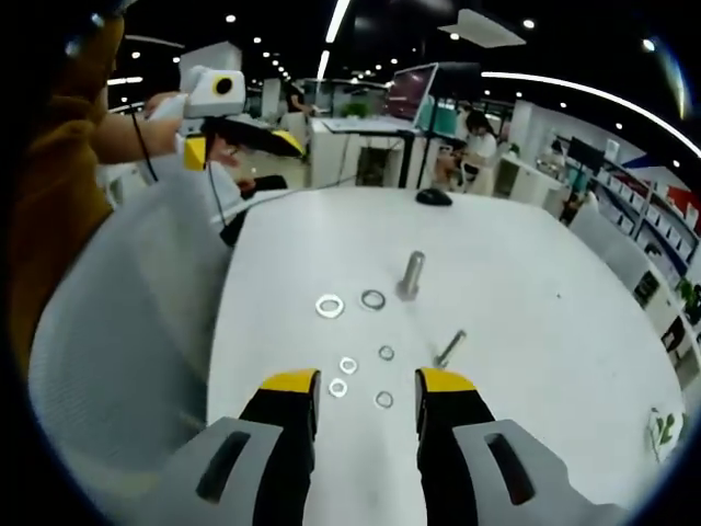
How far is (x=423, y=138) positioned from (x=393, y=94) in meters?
1.413

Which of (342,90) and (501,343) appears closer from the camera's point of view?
(501,343)

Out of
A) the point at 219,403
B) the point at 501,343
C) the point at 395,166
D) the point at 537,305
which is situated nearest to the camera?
the point at 219,403

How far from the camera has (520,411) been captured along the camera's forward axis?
177mm

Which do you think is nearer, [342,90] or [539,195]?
[539,195]

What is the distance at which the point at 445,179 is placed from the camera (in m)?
2.266

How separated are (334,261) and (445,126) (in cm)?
203.3

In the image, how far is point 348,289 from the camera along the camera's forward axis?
30.8cm

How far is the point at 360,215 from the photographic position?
483 millimetres

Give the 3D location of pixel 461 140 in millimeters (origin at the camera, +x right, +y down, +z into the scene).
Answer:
(981, -1206, 1807)

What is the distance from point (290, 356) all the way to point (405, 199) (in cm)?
48.7

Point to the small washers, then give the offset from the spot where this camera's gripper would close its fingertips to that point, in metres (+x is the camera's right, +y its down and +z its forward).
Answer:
(348,365), offset (-0.014, 0.038, 0.098)

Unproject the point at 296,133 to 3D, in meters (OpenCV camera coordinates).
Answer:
(-0.998, -2.174, 3.199)

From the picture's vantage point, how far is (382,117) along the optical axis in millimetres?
816

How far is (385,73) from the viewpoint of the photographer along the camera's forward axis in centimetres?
372.1

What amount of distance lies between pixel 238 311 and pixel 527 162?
16.850ft

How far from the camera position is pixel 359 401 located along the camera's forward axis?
0.193 metres

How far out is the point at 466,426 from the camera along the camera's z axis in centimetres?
5.8
